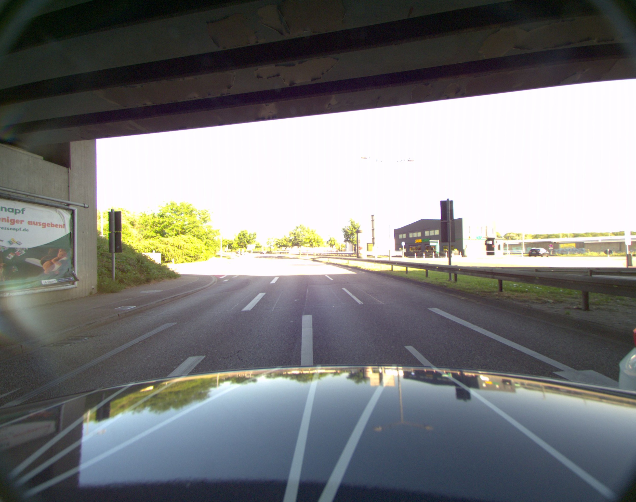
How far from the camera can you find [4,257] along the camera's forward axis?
233 inches

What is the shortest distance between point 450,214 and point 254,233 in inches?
2067

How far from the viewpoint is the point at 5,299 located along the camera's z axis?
19.3ft

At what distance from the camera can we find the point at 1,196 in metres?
5.52

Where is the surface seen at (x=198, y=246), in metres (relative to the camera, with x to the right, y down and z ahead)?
(-24.70, -1.45, 45.67)

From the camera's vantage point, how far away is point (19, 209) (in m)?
6.23

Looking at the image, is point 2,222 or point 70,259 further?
point 70,259

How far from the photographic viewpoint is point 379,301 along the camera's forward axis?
24.2ft

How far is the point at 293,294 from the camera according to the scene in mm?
9072

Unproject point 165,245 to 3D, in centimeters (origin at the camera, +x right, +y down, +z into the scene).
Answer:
(-2809, -140, 4095)

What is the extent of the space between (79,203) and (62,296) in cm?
323

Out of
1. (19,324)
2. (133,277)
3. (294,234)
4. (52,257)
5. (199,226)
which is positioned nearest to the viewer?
(19,324)

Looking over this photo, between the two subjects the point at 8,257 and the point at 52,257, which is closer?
the point at 8,257

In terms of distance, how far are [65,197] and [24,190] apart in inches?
40.5

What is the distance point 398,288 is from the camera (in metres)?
9.70

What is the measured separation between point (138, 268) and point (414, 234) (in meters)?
51.0

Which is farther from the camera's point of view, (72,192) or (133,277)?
(133,277)

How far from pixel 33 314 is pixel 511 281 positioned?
43.1ft

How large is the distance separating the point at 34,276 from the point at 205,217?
53.9 meters

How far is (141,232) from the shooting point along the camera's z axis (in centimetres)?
5092

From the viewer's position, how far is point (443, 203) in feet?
31.2

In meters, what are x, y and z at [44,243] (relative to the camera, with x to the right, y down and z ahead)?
(-8.36, -0.30, 6.81)

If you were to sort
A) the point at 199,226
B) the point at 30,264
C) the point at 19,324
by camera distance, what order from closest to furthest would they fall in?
the point at 19,324 < the point at 30,264 < the point at 199,226
